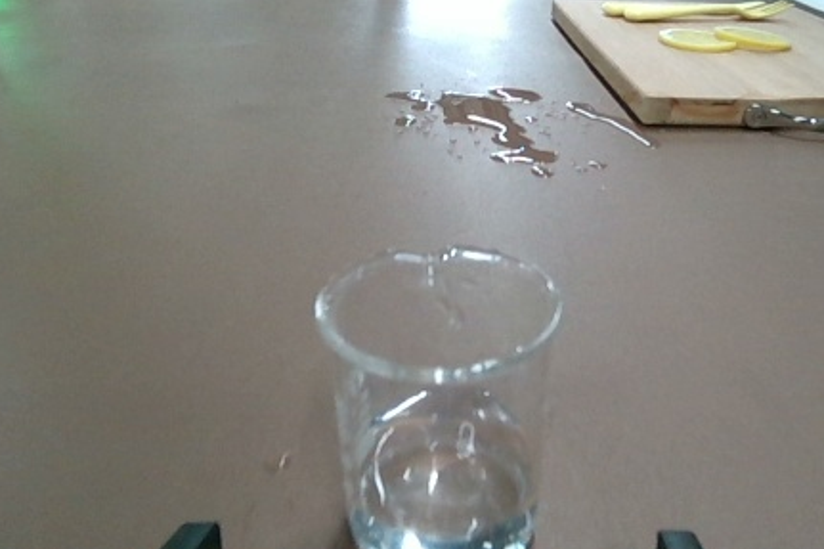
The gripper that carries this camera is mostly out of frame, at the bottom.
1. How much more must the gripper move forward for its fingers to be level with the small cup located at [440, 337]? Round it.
2 inches
